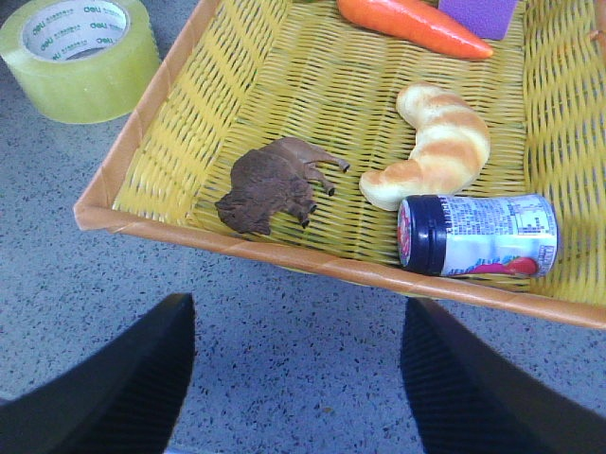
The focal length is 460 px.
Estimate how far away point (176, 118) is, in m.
0.291
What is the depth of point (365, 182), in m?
0.309
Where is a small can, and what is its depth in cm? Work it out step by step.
Pixel: (479, 235)
Opposite edges: (478, 198), (478, 273)
Size in pixels = 273 − 198 = 75 px
Actual size ≈ 4.3 cm
Depth = focal length × actual size / size in pixels = 460 × 4.3 / 75 = 26.4 cm
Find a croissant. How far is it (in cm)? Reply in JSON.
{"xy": [431, 147], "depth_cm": 30.2}
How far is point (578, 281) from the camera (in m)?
0.257
